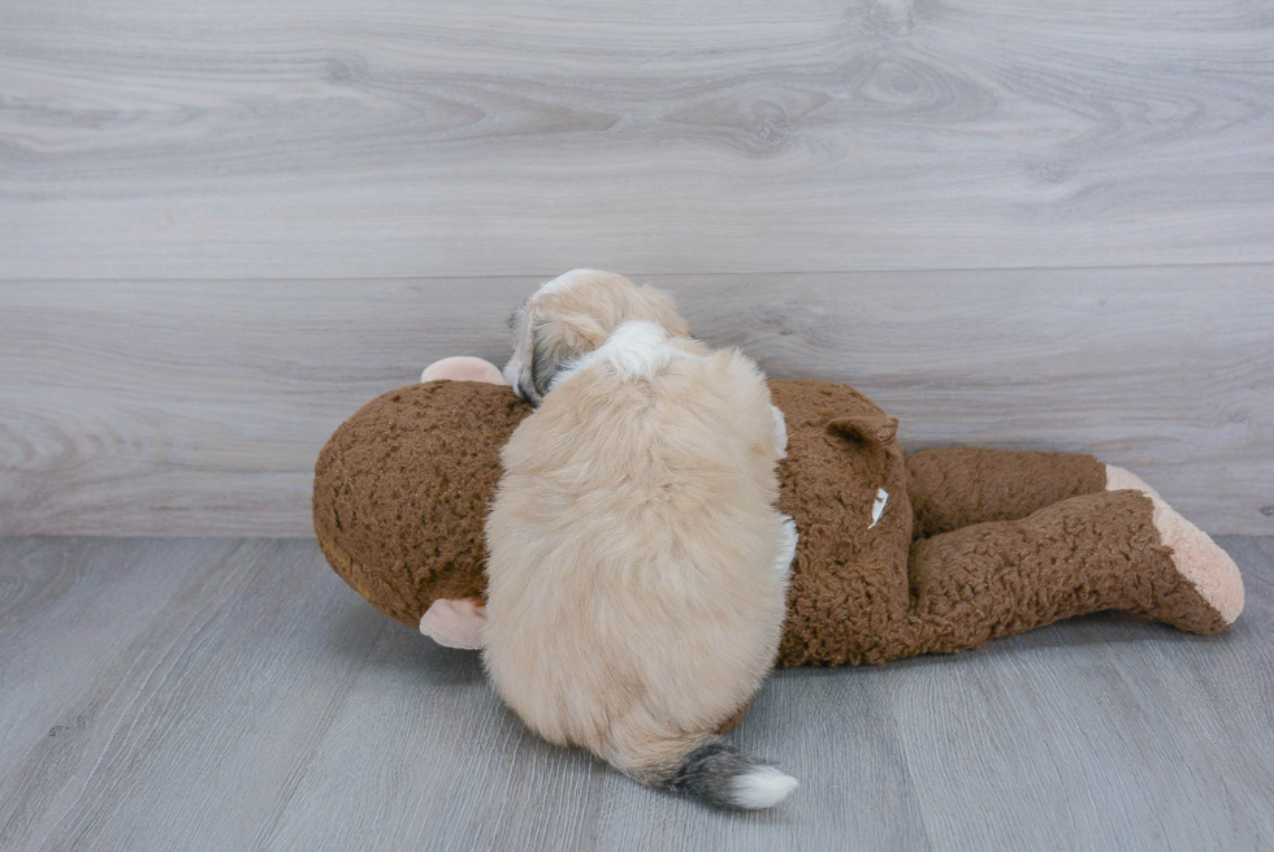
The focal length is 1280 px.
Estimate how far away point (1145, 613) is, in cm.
71.5
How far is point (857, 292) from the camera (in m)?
0.785
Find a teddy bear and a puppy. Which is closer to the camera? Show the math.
Teddy bear: at (840, 507), depth ≈ 68.3 cm
Puppy: at (640, 553), depth ≈ 59.5 cm
Comparison: 59.5 < 68.3
Closer: puppy
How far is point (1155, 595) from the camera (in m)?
0.701
